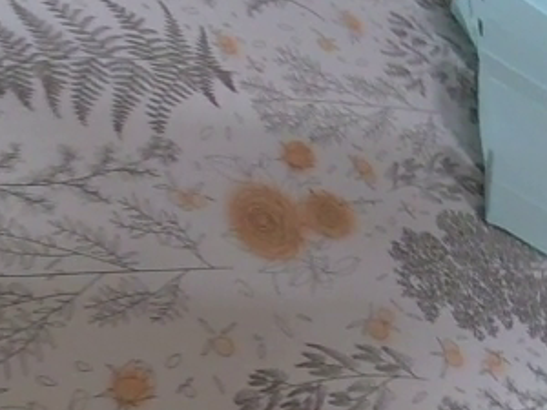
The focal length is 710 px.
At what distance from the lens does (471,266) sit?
42.3 cm

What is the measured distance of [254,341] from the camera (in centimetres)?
31.6

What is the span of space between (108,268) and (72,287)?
19mm

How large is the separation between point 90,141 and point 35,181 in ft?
0.124

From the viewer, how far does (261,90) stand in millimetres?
418

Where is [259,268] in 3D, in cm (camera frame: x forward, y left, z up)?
(34.2, 0.7, -3.1)

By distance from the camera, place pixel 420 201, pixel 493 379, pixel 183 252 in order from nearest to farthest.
pixel 183 252 < pixel 493 379 < pixel 420 201

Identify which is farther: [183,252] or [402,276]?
[402,276]

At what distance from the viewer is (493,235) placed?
45.1 centimetres

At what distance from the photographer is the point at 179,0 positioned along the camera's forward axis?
42.7cm

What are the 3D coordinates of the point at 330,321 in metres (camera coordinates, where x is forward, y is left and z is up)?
(0.346, -0.027, -0.057)

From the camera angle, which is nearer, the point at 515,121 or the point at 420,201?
the point at 420,201

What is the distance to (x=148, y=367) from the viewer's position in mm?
283

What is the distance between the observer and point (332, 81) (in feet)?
1.501

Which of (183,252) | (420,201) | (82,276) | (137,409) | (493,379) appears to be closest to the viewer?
(137,409)

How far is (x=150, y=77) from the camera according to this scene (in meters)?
0.378

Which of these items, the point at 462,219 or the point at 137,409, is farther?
the point at 462,219

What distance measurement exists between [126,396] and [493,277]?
9.66 inches

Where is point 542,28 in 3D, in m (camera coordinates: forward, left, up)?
(0.645, -0.229, 0.150)

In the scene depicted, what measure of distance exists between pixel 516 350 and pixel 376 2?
27.2 cm

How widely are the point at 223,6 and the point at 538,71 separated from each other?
11.40 inches

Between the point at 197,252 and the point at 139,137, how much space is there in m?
0.067

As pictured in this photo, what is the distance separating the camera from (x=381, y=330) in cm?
35.9
